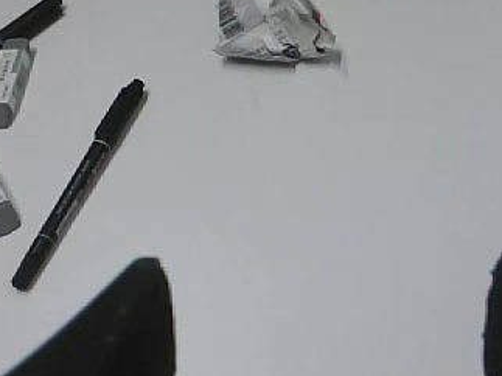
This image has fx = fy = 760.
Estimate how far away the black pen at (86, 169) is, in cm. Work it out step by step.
Physical size ≈ 13.0 cm
Edges: (15, 286), (140, 82)
Size in the image = sqrt((140 - 15)^2 + (286 - 82)^2) = 239 px
Depth = focal length * physical size / size in the image = 760 * 13.0 / 239 = 41.3 cm
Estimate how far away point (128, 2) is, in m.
0.485
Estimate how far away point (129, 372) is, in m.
0.097
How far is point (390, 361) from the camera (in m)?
0.338
